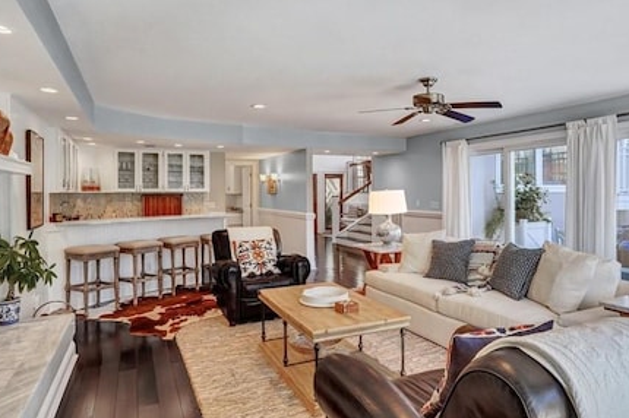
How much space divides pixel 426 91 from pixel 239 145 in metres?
3.38

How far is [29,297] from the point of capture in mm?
3827

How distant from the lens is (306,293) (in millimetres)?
3311

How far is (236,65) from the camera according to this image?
3406 millimetres

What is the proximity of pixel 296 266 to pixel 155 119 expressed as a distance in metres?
2.90

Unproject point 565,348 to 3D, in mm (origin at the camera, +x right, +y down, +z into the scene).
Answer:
(678, 375, 1115)

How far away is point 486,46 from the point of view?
9.74 ft

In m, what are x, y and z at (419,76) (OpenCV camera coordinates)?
(0.97, -1.22, 3.75)

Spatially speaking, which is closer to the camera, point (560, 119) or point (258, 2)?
point (258, 2)

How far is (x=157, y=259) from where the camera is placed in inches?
222

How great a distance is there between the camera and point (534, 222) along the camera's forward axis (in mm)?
6076

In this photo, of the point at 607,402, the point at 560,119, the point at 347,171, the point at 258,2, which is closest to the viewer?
the point at 607,402

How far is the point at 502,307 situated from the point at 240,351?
2.20m

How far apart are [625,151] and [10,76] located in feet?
19.5

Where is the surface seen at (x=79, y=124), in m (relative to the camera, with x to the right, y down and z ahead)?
(-2.68, -0.97, 4.84)

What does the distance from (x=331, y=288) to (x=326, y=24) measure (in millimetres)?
2020

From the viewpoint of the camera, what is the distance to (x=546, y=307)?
3.22m

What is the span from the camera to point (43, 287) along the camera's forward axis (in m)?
4.22

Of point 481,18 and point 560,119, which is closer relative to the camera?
point 481,18

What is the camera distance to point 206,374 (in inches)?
128

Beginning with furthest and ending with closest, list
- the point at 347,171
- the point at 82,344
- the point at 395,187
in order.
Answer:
the point at 347,171 → the point at 395,187 → the point at 82,344

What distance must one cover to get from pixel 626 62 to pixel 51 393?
4.96 meters

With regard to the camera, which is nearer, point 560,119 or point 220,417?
point 220,417
